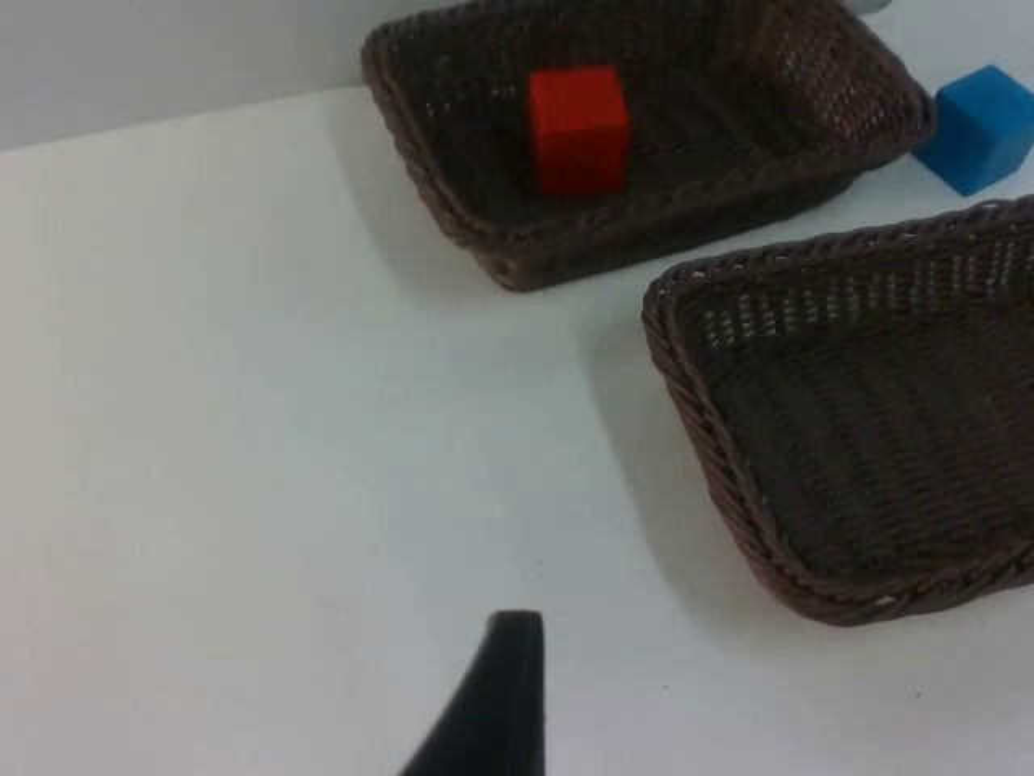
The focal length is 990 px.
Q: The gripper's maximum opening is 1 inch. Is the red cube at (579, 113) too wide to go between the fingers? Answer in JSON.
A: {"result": true}
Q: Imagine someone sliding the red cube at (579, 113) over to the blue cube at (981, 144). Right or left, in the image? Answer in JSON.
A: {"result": "right"}
